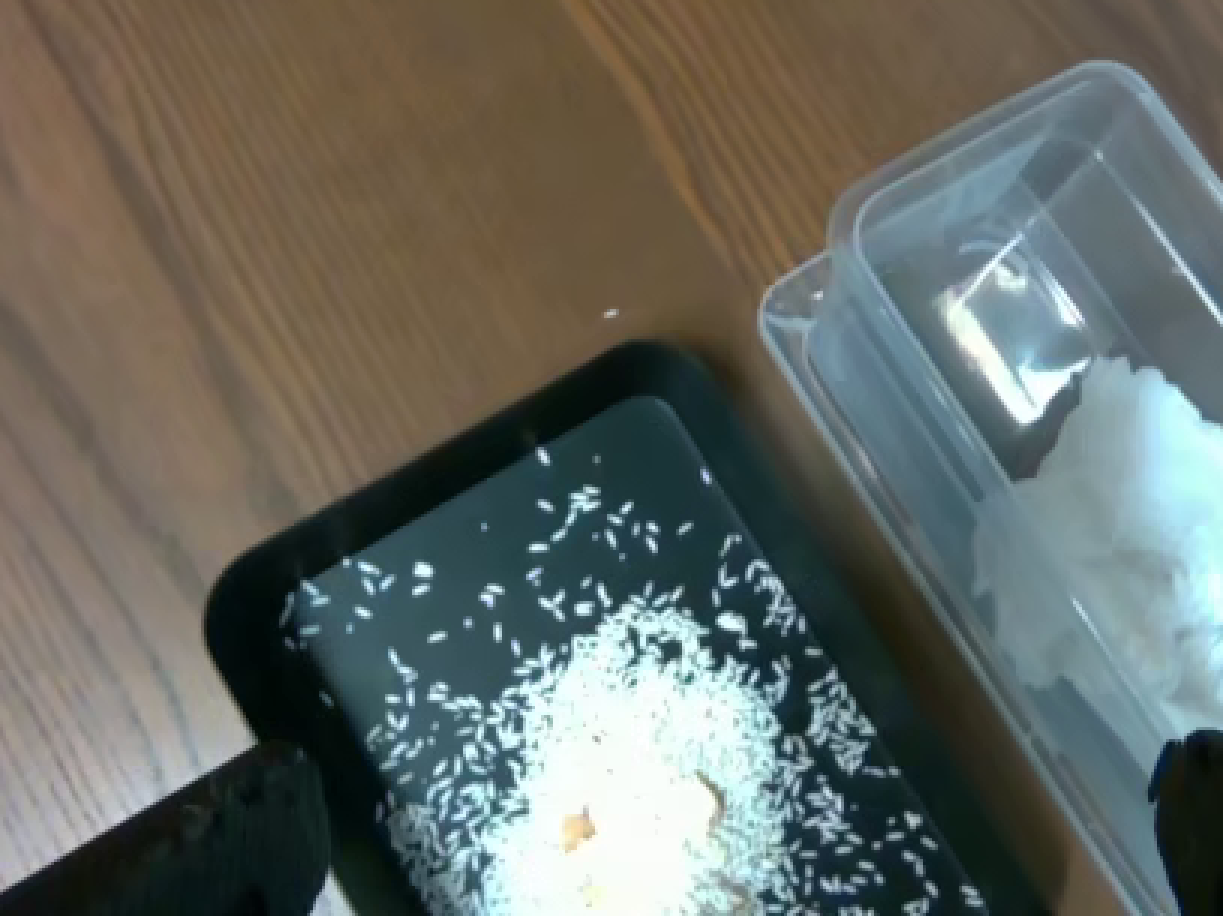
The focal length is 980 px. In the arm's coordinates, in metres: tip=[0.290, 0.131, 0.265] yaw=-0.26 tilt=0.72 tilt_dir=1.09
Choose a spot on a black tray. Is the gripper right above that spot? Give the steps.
Black tray: pixel (629, 427)
Where the gripper would land: (584, 707)
Offset right in the picture ≈ 0.013 m
Offset up in the picture ≈ 0.107 m
Picture right, in the arm's axes = (cos(yaw), sin(yaw)) = (cos(-0.26), sin(-0.26)) = (0.966, -0.257)
Picture up, in the arm's axes = (-sin(yaw), cos(yaw)) = (0.257, 0.966)
Move = offset right × picture right + offset up × picture up = 0.013 × (0.966, -0.257) + 0.107 × (0.257, 0.966) = (0.040, 0.100) m
Target = tip + move = (0.290, 0.131) + (0.040, 0.100) = (0.330, 0.231) m
Length of the move = √(0.040² + 0.100²) = 0.108 m
Lined up (within 0.02 m)? 0.108 ≥ 0.02, so no
